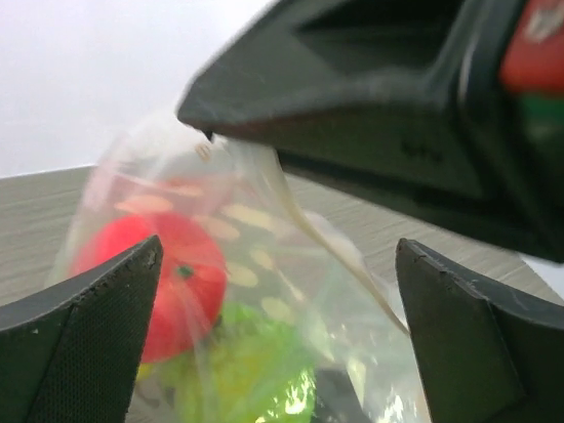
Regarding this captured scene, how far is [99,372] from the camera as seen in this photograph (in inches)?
3.94

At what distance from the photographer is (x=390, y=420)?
0.355 metres

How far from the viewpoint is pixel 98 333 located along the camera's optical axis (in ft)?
0.328

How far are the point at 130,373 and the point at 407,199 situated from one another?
9.7cm

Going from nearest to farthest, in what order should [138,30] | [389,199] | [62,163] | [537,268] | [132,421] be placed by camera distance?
[389,199] < [132,421] < [138,30] < [62,163] < [537,268]

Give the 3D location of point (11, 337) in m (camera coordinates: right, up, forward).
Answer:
(-0.046, -0.022, 0.070)

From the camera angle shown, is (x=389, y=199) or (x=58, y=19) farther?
(x=58, y=19)

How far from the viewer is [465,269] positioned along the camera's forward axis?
11.3cm

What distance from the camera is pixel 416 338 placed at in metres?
0.130

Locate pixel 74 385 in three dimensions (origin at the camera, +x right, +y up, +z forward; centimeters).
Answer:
(-4.5, -3.8, 8.8)

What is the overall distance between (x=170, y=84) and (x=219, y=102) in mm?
406

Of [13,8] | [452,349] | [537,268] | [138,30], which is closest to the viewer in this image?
[452,349]

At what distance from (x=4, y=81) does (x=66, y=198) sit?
0.127m

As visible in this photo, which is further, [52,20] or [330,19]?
[52,20]

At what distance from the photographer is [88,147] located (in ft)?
1.511

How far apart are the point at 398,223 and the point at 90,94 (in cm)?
39.6

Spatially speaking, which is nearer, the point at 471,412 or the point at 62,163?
the point at 471,412

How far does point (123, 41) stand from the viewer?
0.394 metres

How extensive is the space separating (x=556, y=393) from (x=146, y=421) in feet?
1.035

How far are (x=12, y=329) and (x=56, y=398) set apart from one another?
0.018 metres

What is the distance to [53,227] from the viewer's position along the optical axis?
409mm

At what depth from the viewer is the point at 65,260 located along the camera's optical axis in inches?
15.14

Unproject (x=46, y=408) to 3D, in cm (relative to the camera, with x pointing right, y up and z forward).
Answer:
(-4.5, -3.8, 7.8)
